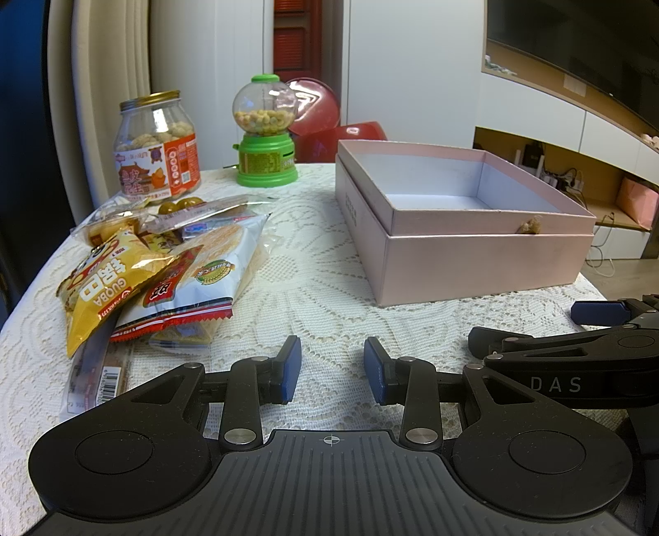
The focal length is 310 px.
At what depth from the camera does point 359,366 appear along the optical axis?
163 millimetres

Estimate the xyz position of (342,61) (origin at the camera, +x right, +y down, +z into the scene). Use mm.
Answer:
(35, -612, 742)

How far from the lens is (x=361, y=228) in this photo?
9.25 inches

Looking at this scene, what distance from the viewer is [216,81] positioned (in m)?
0.61

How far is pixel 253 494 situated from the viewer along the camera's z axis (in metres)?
0.04

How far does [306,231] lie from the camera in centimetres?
28.6

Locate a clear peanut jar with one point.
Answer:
(157, 146)

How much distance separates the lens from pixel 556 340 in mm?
108

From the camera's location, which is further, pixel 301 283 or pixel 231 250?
pixel 301 283

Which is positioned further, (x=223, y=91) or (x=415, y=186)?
(x=223, y=91)

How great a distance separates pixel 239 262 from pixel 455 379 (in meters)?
0.12

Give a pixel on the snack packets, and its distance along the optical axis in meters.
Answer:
[168,275], 0.155 meters

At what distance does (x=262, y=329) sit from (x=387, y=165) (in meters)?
0.25

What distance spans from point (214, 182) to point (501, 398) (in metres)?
0.43

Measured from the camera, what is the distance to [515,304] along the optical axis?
20.3 cm

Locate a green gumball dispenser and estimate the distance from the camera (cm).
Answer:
(266,132), 36.9 cm

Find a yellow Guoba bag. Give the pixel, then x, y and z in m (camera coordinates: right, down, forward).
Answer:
[105,289], at (-0.120, 0.009, 0.134)

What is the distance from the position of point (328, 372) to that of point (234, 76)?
747 mm

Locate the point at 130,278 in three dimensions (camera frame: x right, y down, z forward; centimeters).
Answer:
(-10.8, 0.3, 14.2)

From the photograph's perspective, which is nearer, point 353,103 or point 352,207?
point 352,207

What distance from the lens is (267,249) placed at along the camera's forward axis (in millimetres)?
258

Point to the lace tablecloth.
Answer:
[313,289]
